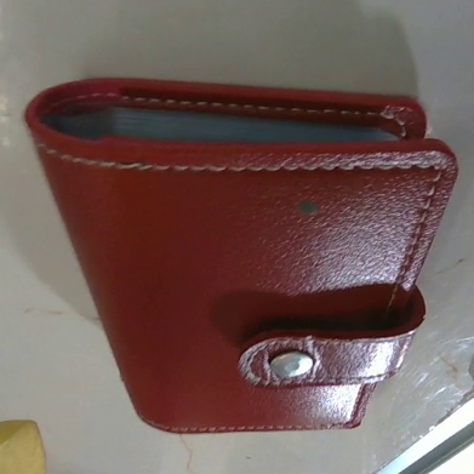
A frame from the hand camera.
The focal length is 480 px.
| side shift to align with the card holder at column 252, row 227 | left 0.2 cm |
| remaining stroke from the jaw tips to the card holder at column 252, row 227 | 1.4 cm |
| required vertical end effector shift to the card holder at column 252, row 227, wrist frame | up 4.1 cm |
